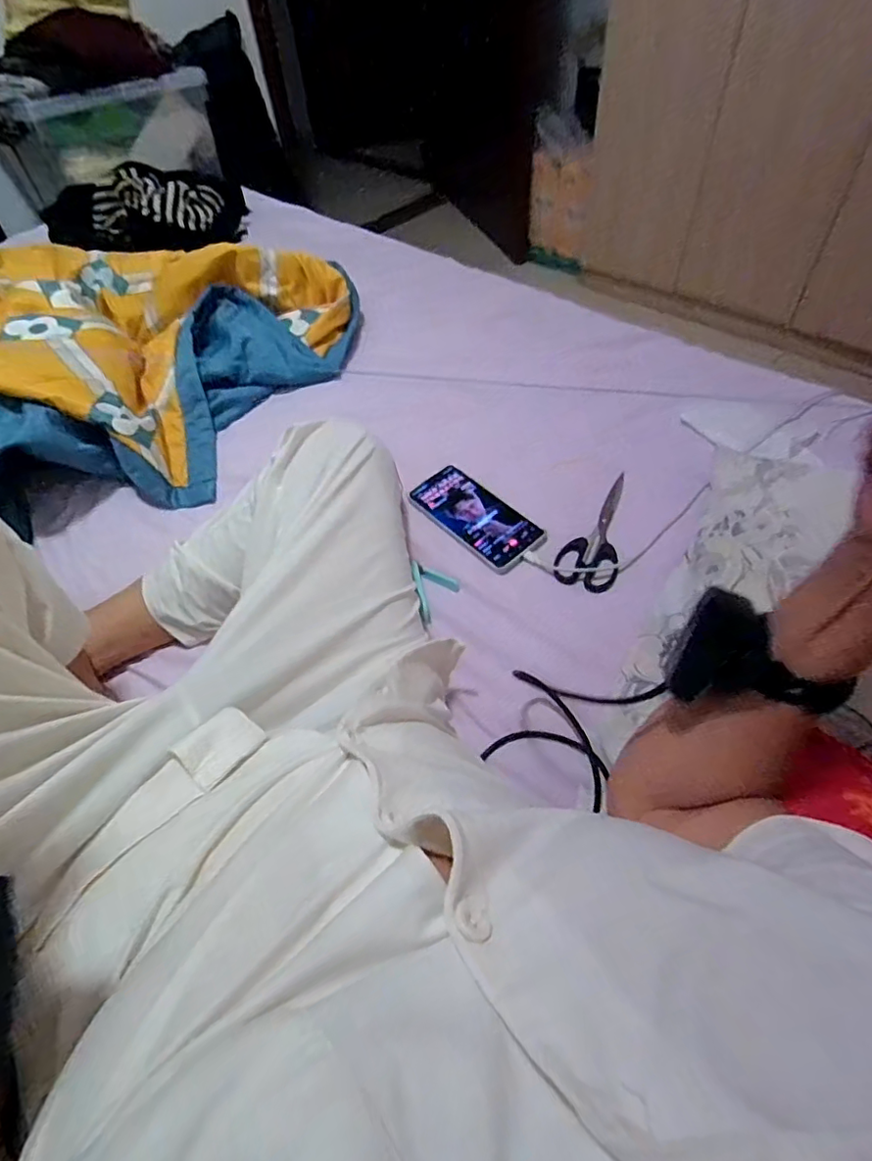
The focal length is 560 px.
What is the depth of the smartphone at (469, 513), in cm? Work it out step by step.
Opposite edges: (421, 482), (523, 558)
True size parallel to the image plane ≈ 14.8 cm
Size in pixels = sqrt((523 - 421)^2 + (558 - 482)^2) = 127 px
Depth = focal length * true size / size in pixels = 560 * 14.8 / 127 = 65.3 cm
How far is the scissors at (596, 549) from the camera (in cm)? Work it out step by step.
Opposite edges: (624, 482), (551, 574)
True size parallel to the image plane ≈ 13.3 cm
Size in pixels = sqrt((624 - 551)^2 + (574 - 482)^2) = 117 px
Depth = focal length * true size / size in pixels = 560 * 13.3 / 117 = 63.7 cm
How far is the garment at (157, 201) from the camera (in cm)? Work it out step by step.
Opposite edges: (43, 211), (248, 211)
True size parallel to the image plane ≈ 41.1 cm
Size in pixels = 248 - 43 = 205 px
Depth = focal length * true size / size in pixels = 560 * 41.1 / 205 = 112.3 cm
